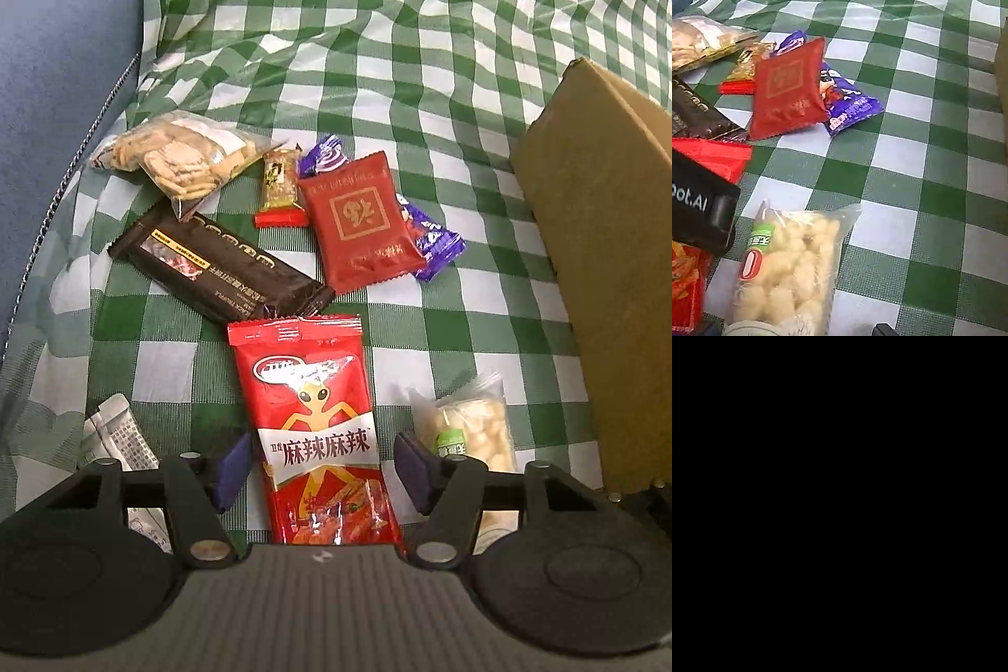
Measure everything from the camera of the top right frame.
closer one (the puffed-snack pack seen at (785, 307), point (759, 182)): the puffed-snack pack seen at (785, 307)
depth reading for point (922, 119): 27 centimetres
range to point (673, 257): 17 centimetres
point (839, 168) z-depth: 23 centimetres
camera depth of point (1006, 289): 18 centimetres
point (843, 224) depth value: 16 centimetres
point (703, 275) depth value: 17 centimetres
distance from point (759, 182) to the puffed-snack pack seen at (785, 307): 11 centimetres
